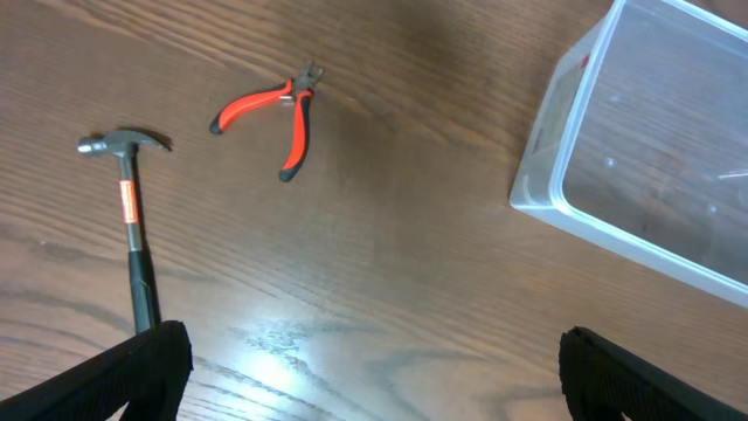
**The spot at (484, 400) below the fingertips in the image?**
yes

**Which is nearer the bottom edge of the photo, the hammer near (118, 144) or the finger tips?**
the finger tips

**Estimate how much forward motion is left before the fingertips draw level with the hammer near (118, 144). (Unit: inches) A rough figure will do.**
~9 inches

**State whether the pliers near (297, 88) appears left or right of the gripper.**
left

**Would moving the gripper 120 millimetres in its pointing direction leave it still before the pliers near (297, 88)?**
yes

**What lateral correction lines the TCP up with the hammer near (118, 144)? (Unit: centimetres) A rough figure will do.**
22 centimetres left

